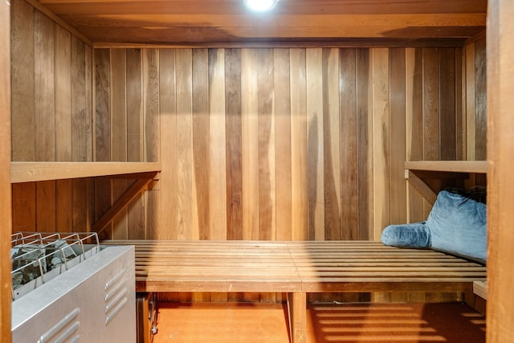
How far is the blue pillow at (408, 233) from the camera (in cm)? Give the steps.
Endpoints: (381, 235), (429, 235)
Actual span: about 26.1 cm
Span in the image = 429 - 381 = 48 px
Focal length: about 310 px
Depth = focal length * actual span / span in the image = 310 * 26.1 / 48 = 168.6 cm
